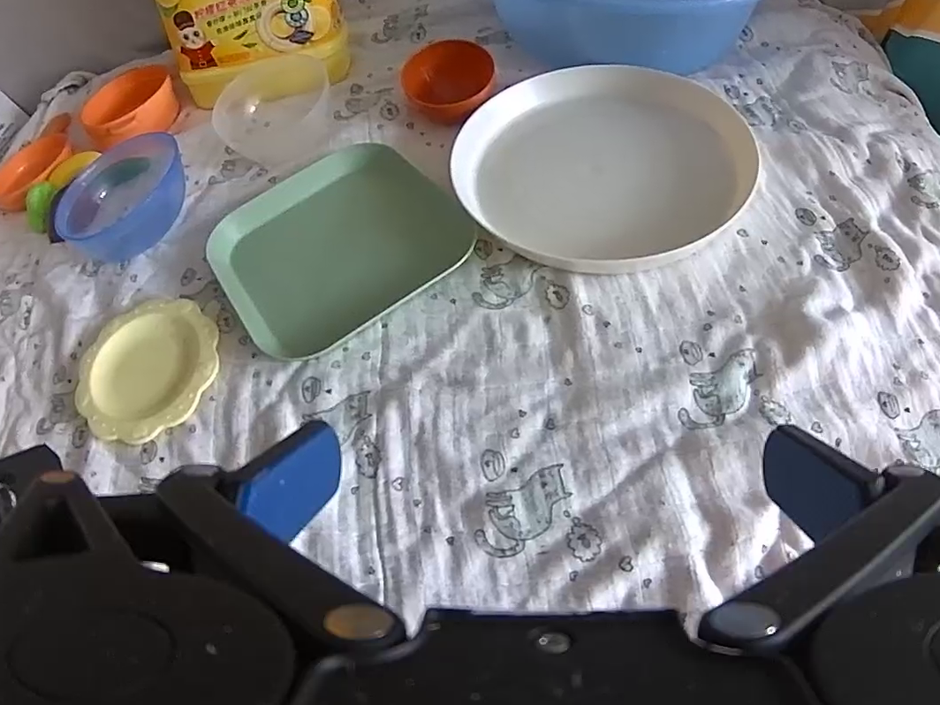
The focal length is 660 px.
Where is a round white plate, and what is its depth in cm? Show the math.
Position in the image: (591, 167)
Endpoints: (451, 169), (758, 169)
Size in pixels = 758 - 451 = 307 px
Real size ≈ 18.9 cm
Depth = focal length × real size / size in pixels = 660 × 18.9 / 307 = 40.6 cm
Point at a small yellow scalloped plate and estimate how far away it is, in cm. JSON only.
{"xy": [149, 367], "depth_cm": 32.4}
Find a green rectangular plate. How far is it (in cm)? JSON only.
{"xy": [350, 235], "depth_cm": 38.7}
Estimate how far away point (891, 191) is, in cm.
38.7
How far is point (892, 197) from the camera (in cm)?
38.4
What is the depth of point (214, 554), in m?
0.07
